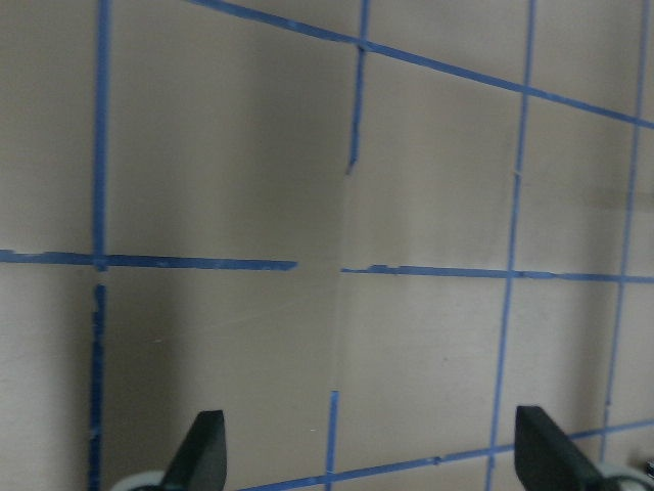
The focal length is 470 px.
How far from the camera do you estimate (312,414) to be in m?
0.522

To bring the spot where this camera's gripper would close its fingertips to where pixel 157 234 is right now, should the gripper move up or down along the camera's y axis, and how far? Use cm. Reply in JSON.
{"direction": "up", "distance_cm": 6.9}

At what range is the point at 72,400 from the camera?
0.417 metres

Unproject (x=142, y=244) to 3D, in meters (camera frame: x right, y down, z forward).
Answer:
(-0.170, -0.002, 0.430)

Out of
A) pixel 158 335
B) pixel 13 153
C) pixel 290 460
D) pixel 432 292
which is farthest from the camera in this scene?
pixel 432 292

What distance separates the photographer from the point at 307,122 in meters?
0.486

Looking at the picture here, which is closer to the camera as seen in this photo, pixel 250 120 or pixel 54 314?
pixel 54 314

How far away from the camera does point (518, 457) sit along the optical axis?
14.2 cm

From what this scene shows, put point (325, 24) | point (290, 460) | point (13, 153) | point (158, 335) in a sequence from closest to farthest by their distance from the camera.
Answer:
point (13, 153), point (158, 335), point (325, 24), point (290, 460)

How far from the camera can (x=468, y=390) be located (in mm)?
618

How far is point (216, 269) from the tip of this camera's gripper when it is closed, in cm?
32.7

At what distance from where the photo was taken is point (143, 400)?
1.456 ft

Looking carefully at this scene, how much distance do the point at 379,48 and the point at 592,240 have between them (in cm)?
43.0

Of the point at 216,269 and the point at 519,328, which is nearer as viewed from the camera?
the point at 216,269

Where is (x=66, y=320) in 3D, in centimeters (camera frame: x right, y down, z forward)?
(-22.7, 6.3, 40.9)

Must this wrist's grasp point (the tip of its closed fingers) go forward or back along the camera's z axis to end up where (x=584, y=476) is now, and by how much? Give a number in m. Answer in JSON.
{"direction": "back", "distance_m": 0.051}

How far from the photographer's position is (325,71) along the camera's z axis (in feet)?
1.606

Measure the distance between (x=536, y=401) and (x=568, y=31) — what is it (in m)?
0.513

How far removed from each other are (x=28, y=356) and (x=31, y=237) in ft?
0.330

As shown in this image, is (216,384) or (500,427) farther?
(500,427)

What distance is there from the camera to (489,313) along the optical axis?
2.038 feet

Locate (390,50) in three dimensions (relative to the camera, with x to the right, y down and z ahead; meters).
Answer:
(0.067, -0.216, 0.520)

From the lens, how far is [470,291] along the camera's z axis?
60.4 centimetres

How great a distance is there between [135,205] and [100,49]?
13.3 centimetres

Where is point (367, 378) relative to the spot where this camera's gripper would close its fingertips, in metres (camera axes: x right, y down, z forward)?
(0.031, 0.095, 0.388)

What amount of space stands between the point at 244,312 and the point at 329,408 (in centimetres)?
15.3

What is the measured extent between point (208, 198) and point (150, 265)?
81 mm
